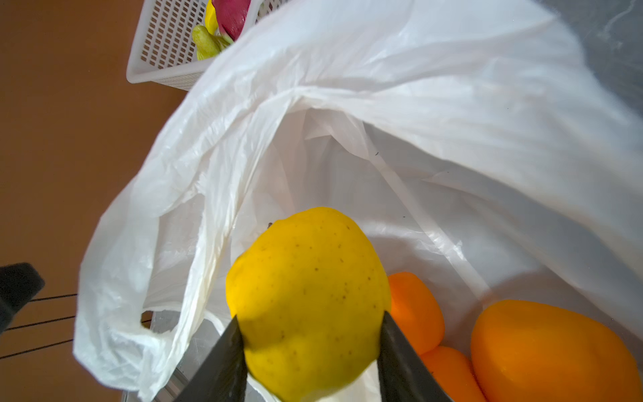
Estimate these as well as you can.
Query: If I'm looking through this camera, how far away is the yellow fruit at (305, 278)?
Result: The scene depth at the yellow fruit at (305, 278) is 78 millimeters.
Query: Hey, which is nearer the camera, the spot at (65, 263) or the spot at (209, 380)?
Result: Of the spot at (65, 263) and the spot at (209, 380), the lower depth value goes to the spot at (209, 380).
Query: In this image, is the spot at (372, 326) over 200 millimeters away from the camera? (Y/N)
Result: N
Query: Which one's nearer, the spot at (70, 41) or the spot at (159, 381)?
Result: Of the spot at (70, 41) and the spot at (159, 381), the shallower in depth is the spot at (159, 381).
